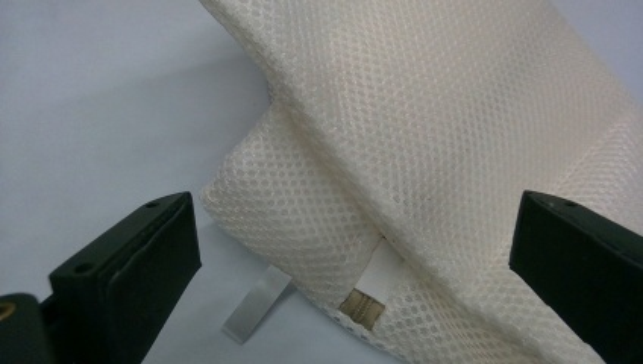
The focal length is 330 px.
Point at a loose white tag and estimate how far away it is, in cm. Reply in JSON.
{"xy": [258, 304], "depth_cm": 14.4}
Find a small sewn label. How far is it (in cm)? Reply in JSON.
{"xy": [363, 308], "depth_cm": 14.8}
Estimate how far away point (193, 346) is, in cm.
13.4
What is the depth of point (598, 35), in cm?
29.1
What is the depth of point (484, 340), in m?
0.150
